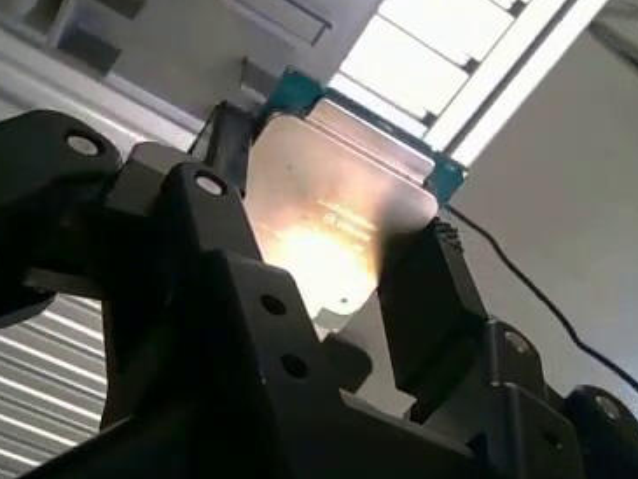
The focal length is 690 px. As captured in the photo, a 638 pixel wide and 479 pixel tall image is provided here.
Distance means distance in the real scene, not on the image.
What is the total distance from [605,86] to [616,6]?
0.143 m

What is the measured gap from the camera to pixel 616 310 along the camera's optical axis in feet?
5.121

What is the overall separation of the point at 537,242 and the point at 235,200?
1.427 metres

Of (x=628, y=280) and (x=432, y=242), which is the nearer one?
(x=432, y=242)

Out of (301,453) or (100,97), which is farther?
(100,97)

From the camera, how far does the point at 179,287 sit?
3.65 inches

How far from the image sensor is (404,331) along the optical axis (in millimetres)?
141

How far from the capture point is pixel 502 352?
113mm

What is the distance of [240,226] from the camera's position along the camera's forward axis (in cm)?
10.2

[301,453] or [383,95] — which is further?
[383,95]

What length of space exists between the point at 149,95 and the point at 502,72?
0.206 meters

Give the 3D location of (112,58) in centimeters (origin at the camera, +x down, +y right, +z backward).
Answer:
(-9.6, -11.0, -36.2)

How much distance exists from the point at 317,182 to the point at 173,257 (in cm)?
5.1

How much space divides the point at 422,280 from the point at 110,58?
27.5 cm

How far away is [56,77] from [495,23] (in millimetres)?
250

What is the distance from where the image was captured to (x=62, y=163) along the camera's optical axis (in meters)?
0.098

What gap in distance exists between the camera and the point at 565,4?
1.238ft

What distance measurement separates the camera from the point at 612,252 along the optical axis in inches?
57.95

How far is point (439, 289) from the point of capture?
137 millimetres

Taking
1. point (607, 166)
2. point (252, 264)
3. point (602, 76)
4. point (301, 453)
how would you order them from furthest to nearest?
point (607, 166) > point (602, 76) > point (252, 264) > point (301, 453)

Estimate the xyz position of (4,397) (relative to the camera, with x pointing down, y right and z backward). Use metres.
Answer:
(0.122, -0.244, -0.534)

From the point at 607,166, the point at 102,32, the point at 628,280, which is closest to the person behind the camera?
the point at 102,32

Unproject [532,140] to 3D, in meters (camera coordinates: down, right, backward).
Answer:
(-0.190, 0.408, -1.321)
